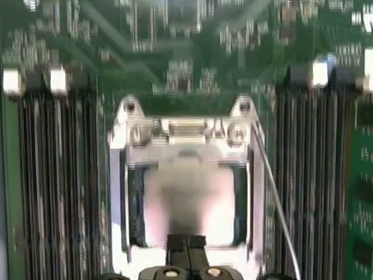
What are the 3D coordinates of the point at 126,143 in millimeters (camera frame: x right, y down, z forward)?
(-29, 1, 162)

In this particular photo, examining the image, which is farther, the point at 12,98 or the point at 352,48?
the point at 352,48

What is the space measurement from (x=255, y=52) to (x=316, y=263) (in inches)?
4.33

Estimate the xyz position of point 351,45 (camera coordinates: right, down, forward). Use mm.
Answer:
(80, -46, 168)

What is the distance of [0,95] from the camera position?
6.22 inches

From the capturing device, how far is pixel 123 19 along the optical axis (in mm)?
158

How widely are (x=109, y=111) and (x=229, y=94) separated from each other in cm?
5.9

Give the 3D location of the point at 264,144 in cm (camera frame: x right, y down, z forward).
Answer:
(3.8, 0.2, 17.0)

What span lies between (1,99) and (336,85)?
15.7 centimetres

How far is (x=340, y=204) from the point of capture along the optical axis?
0.17m

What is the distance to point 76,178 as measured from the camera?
16.5 cm

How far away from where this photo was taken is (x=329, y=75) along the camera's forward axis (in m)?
0.16

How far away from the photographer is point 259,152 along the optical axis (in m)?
0.17

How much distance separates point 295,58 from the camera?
167 millimetres

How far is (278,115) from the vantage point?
0.17 meters

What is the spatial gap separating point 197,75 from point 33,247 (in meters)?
0.12

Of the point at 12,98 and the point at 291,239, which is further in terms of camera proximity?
the point at 291,239

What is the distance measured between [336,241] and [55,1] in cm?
18.1

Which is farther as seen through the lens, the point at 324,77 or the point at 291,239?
the point at 291,239

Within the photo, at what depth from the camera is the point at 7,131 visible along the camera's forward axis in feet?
0.52

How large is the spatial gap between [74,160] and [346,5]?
0.15 metres
